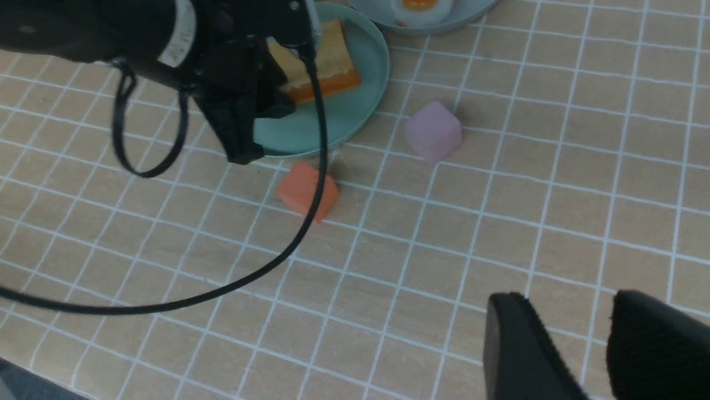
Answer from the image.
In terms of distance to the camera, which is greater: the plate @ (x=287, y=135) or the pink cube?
the plate

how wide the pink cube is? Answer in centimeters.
~4 centimetres

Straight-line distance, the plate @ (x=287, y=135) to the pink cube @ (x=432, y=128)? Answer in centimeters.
~15 centimetres

